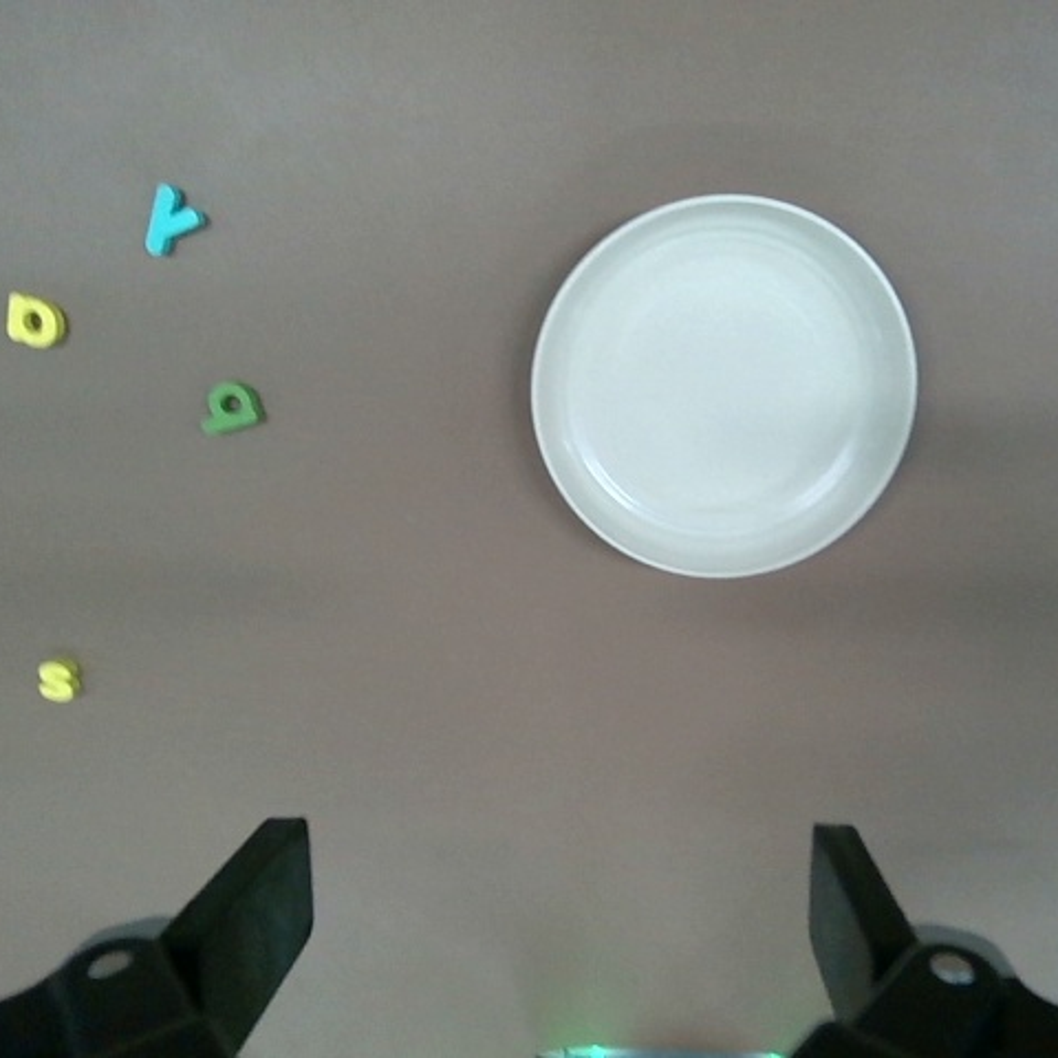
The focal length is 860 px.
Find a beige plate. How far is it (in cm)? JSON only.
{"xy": [721, 386], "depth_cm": 45.9}
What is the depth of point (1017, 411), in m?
0.464
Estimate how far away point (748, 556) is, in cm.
47.6
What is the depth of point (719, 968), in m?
0.591
